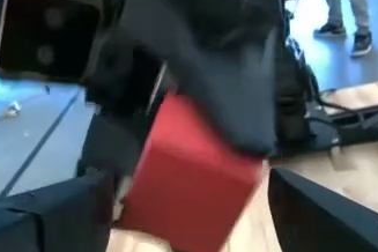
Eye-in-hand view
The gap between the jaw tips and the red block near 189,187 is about 1.3 centimeters.
